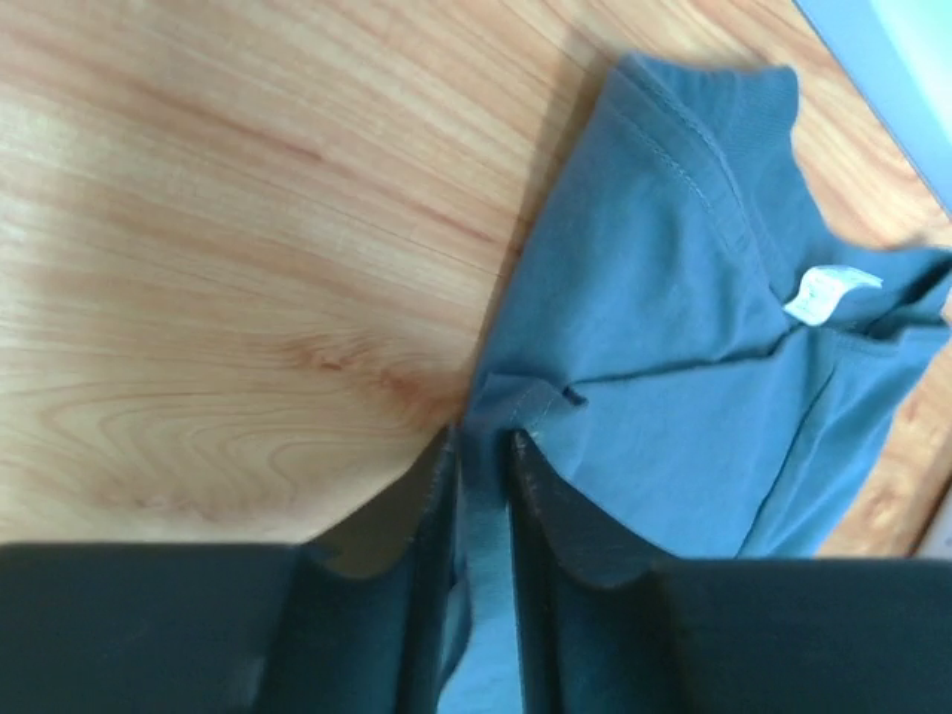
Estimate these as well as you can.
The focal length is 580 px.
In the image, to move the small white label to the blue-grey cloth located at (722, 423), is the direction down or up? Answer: down
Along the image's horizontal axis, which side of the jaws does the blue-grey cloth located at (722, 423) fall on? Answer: right
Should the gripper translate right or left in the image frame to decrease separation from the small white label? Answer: right
